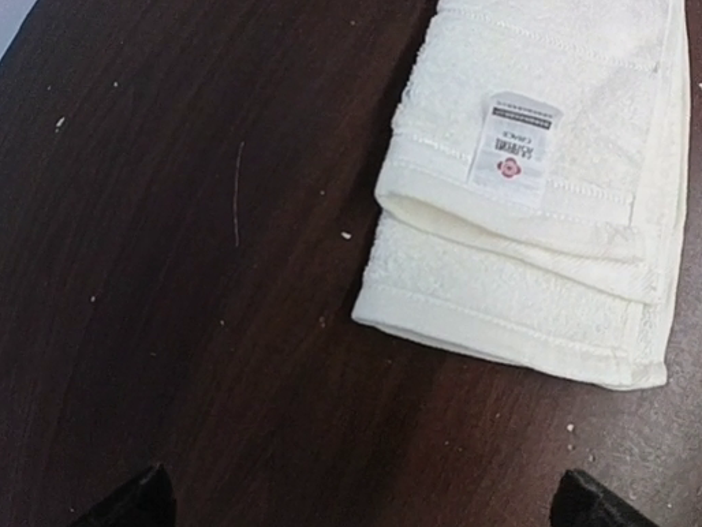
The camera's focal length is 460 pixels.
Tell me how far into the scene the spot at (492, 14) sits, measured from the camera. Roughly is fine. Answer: 7 inches
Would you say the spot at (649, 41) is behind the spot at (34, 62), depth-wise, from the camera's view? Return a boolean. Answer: False
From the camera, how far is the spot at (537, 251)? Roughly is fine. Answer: 7 inches
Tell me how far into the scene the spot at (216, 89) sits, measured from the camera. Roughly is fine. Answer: 9 inches
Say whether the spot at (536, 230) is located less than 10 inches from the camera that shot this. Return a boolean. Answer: True
